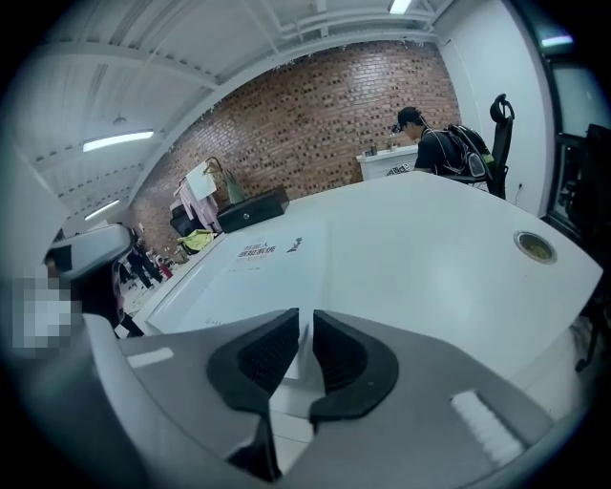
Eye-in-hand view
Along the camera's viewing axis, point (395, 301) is 4.6 inches out.
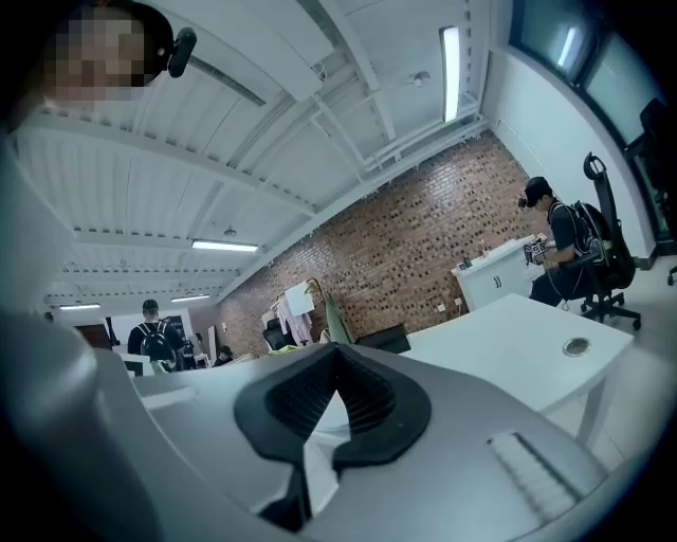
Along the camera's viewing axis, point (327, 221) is 111.1 inches out.
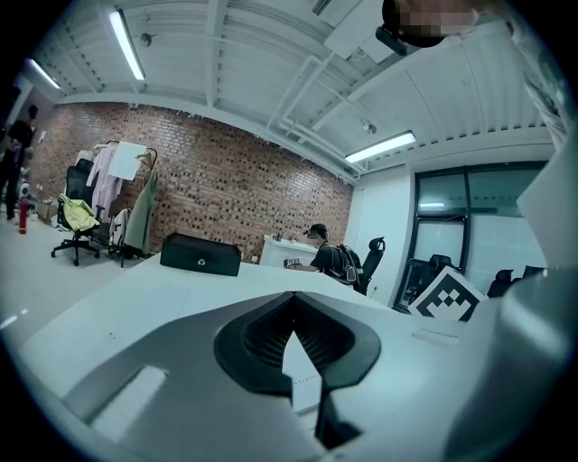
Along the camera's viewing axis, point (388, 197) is 88.1 inches out.
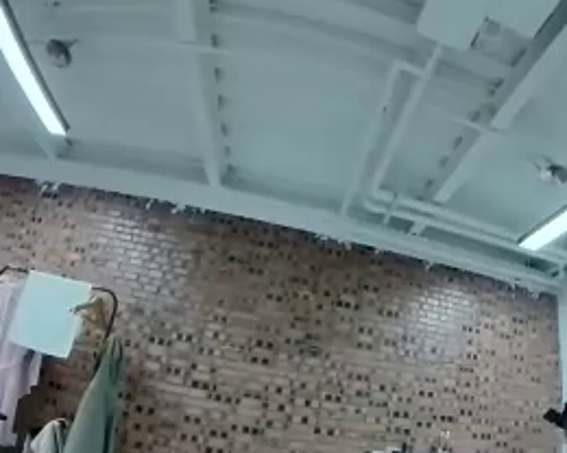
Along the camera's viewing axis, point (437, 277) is 101.2 inches out.
